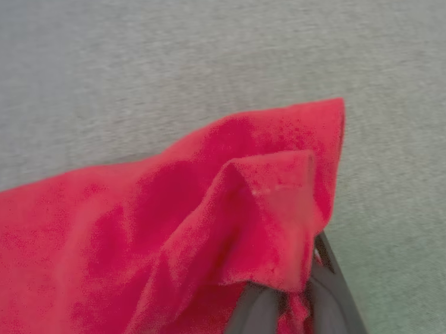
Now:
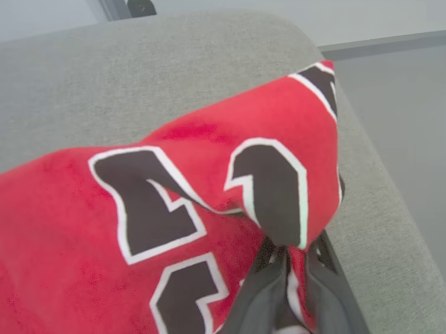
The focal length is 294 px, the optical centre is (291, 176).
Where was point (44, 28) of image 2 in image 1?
out of view
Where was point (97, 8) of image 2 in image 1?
out of view
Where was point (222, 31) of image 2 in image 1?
out of view
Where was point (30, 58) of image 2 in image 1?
out of view
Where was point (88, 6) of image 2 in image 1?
out of view
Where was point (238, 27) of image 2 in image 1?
out of view
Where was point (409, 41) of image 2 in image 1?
out of view
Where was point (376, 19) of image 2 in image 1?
out of view
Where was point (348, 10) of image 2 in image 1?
out of view
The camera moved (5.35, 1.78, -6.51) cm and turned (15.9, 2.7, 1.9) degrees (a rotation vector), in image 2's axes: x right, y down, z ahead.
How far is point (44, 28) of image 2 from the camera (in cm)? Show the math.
Match in image 1: out of view, so can't triangulate
Estimated depth ≈ 43.3 cm
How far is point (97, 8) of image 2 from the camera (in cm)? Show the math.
Match in image 1: out of view, so can't triangulate
Estimated depth ≈ 45.4 cm
